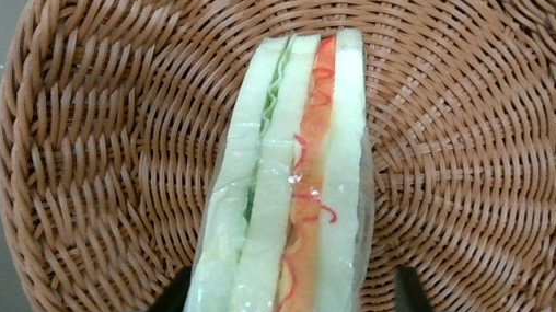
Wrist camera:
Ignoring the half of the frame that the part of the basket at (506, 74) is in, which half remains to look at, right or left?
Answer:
Left
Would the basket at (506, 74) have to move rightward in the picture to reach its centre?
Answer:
No
